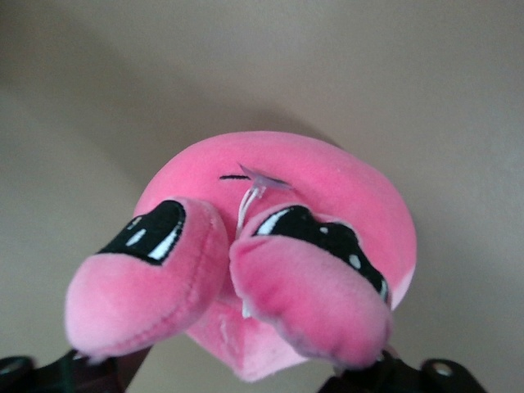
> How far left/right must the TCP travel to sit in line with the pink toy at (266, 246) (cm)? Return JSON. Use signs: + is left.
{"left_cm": -1.2}
